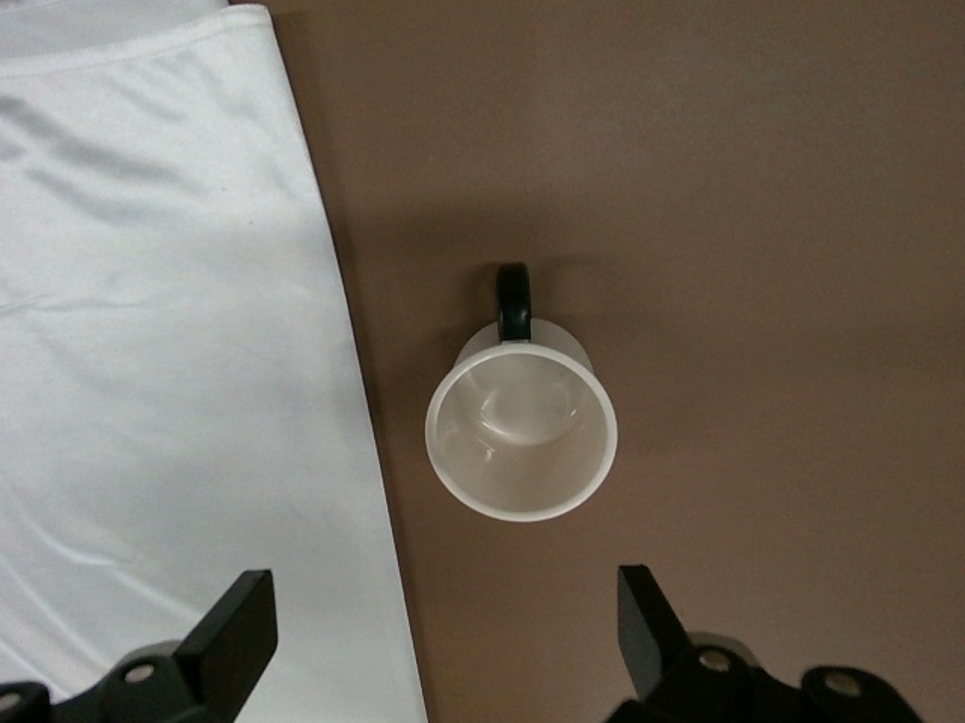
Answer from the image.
Give the lateral move that would center the gripper on the black handle. In cm, please.
=> 2.7 cm to the right or so.
Give the lateral move that would center the gripper on the cup. In cm, please.
=> 3.5 cm to the right or so.
Give the lateral move that would center the gripper on the cloth located at column 186, row 430. In cm, please.
=> 19.3 cm to the left or so.
Please report the up or down distance, in the wrist camera image, between the gripper's pointing line and the black handle. In cm, please.
=> 8.9 cm up relative to the gripper axis.
